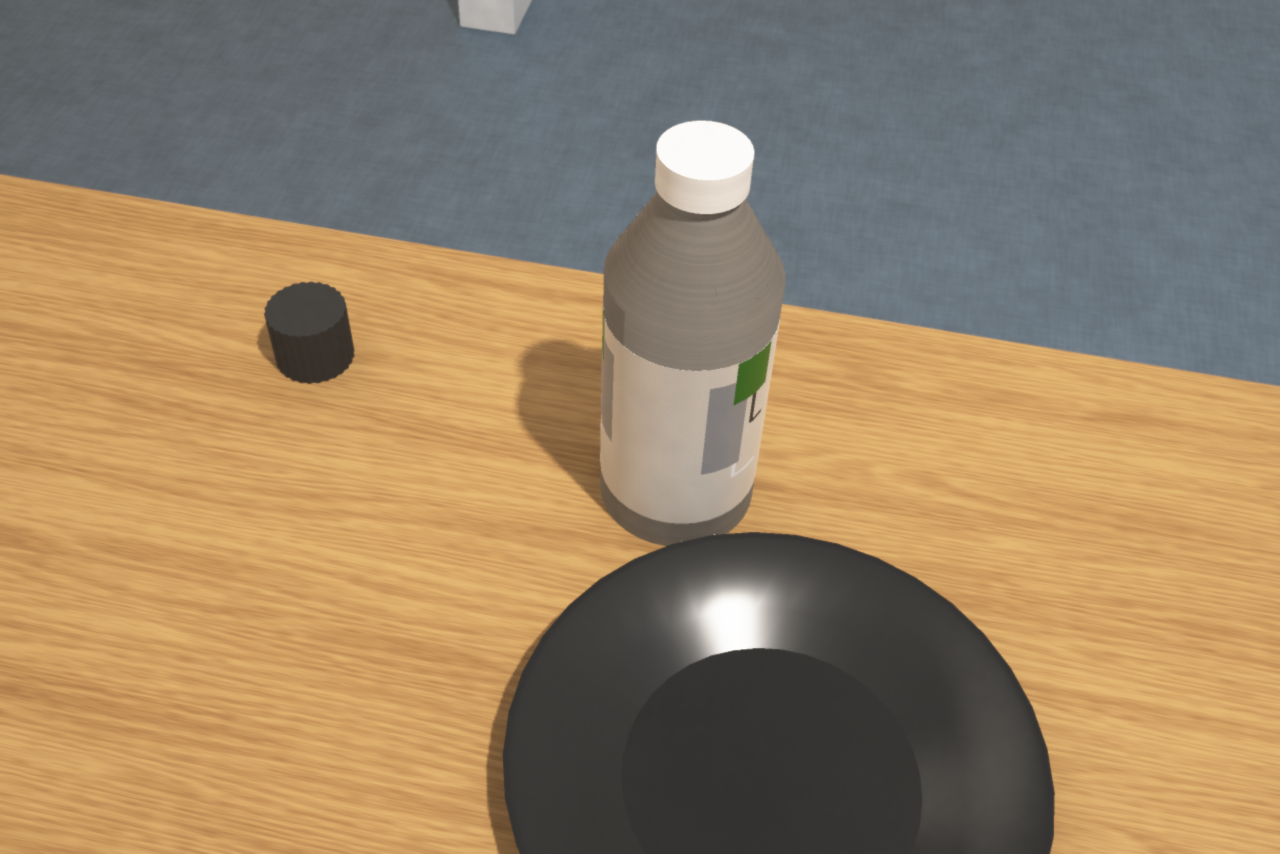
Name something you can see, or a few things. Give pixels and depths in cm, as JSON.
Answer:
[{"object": "cap", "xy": [309, 332], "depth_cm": 53.4}]

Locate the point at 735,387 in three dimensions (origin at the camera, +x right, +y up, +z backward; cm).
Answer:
(3.2, 1.3, -44.1)

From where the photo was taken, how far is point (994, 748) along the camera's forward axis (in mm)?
433

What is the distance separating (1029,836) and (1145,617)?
120 millimetres

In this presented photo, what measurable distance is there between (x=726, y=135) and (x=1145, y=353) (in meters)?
1.53

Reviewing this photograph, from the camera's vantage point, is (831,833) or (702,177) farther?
(831,833)

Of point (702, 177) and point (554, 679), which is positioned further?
point (554, 679)

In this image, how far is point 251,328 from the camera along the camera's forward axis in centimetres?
57.4

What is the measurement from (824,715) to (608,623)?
82 mm

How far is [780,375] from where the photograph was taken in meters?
0.57

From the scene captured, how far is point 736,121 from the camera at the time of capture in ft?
6.91

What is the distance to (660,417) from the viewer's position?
1.474ft

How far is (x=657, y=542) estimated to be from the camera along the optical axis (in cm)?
50.3

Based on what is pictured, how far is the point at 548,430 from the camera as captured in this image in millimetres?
541

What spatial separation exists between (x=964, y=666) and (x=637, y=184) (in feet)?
5.28

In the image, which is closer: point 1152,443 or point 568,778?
point 568,778

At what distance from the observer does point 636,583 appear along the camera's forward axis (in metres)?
0.47

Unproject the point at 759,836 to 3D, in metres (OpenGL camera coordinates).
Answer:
(0.039, -0.133, -0.422)
